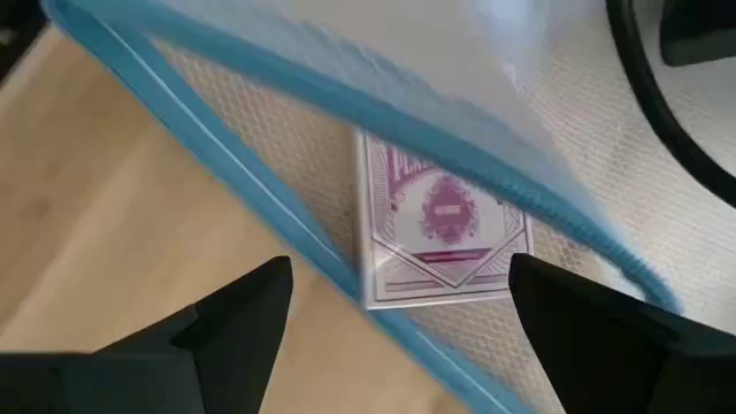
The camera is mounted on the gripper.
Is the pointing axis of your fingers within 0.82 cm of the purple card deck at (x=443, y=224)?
no

